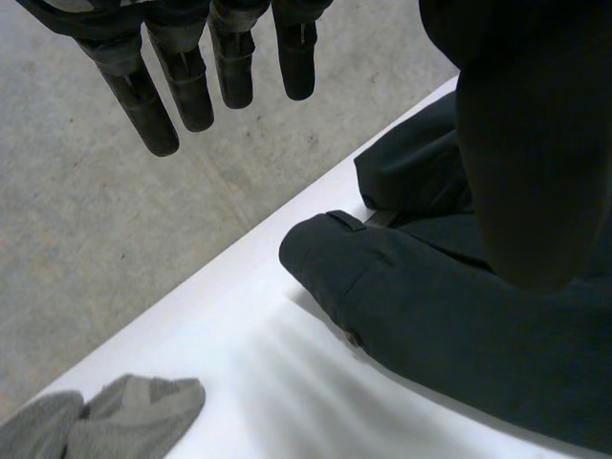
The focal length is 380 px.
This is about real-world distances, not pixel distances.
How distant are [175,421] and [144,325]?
0.316m

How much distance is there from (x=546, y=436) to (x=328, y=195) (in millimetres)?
520

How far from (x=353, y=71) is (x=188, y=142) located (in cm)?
38.9

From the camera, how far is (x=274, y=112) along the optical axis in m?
0.739

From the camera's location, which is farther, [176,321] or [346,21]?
[346,21]

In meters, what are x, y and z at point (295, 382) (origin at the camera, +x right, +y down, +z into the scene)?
(-0.010, 0.131, 0.325)

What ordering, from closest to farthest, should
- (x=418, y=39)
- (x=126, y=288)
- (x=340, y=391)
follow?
(x=340, y=391) < (x=126, y=288) < (x=418, y=39)

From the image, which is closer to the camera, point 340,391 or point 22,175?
point 340,391

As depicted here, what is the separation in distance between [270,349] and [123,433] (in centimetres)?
15.6

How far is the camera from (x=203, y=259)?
2.343 ft

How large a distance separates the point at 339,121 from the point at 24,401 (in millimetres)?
769

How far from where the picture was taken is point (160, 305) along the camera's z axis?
25.96 inches

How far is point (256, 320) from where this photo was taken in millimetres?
444

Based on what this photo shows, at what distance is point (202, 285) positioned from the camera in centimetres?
63.3

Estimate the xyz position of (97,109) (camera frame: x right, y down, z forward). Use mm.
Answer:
(-336, -197, 596)

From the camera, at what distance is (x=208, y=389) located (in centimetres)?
37.7

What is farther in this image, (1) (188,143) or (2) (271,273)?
(1) (188,143)

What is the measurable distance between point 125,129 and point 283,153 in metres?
0.290

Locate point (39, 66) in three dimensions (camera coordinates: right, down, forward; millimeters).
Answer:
(-396, -246, 551)

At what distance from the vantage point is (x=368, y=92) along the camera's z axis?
836 mm

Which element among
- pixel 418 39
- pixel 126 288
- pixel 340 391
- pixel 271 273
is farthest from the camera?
pixel 418 39

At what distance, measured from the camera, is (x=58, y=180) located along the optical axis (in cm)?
58.7

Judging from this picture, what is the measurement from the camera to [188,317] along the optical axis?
55.2 centimetres
